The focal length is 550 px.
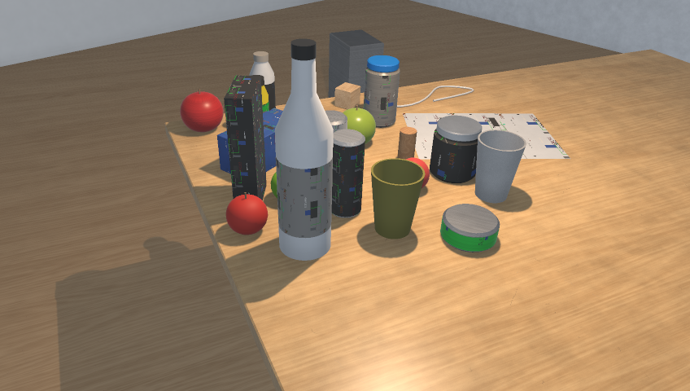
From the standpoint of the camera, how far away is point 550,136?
3.779 ft

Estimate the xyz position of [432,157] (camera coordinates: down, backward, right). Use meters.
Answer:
(-0.067, -0.984, 0.156)

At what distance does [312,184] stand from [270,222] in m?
0.168

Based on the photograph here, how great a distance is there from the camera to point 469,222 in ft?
2.684

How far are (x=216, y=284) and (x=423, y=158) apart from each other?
865 millimetres

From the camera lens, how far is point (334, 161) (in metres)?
0.828

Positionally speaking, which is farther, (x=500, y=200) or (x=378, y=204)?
(x=500, y=200)

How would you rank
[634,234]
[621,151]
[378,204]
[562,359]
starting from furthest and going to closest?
[621,151]
[634,234]
[378,204]
[562,359]

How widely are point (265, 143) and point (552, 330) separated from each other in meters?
0.547

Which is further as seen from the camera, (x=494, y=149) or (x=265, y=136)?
(x=265, y=136)

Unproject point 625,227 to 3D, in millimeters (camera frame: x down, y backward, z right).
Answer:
(51, -882, 446)

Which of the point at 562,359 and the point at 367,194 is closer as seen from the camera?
the point at 562,359

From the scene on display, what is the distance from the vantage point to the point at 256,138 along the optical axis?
0.829 m

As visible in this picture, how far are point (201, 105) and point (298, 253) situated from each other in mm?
438

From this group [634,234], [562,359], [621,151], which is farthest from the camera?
[621,151]

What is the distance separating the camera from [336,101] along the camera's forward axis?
4.064 feet

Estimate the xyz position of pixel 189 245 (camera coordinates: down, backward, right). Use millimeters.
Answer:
(163, -1799, -506)

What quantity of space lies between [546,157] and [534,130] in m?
0.120

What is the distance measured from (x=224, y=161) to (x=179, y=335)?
69.8 cm

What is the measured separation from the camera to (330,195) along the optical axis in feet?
2.493

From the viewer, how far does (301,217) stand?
29.40 inches

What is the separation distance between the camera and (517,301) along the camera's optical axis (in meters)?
0.730

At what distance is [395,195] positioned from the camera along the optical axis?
30.83 inches
